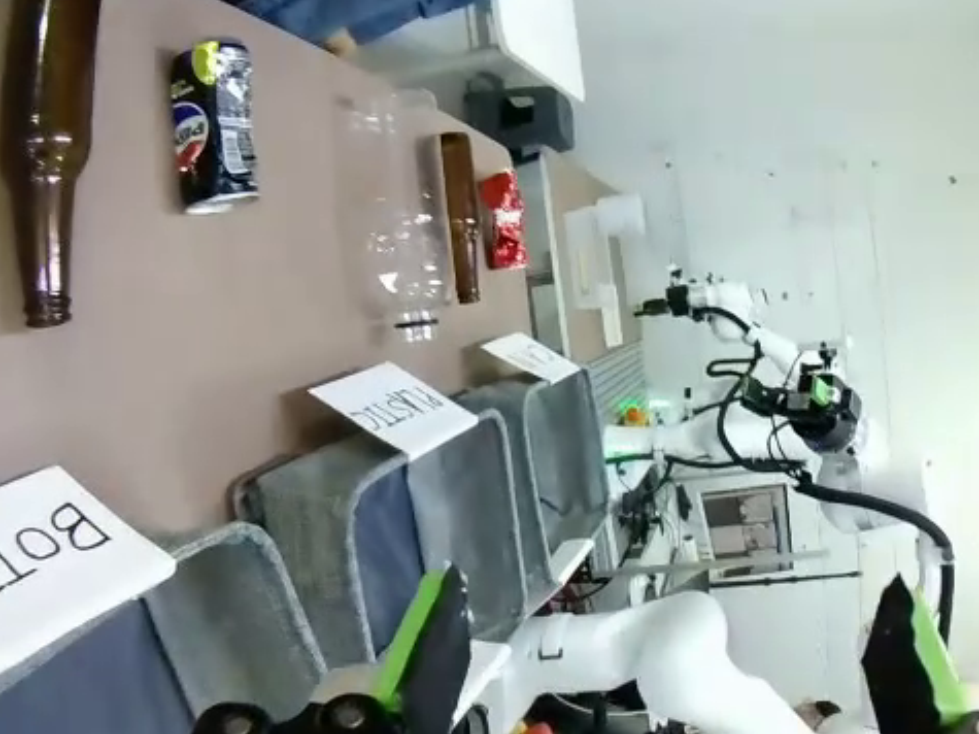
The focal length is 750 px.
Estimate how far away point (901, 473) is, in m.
0.95
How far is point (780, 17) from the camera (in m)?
2.61
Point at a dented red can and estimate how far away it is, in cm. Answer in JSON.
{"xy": [503, 219], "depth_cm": 92.9}
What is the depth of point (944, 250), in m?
2.62
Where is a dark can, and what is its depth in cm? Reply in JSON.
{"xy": [213, 95], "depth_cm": 37.5}
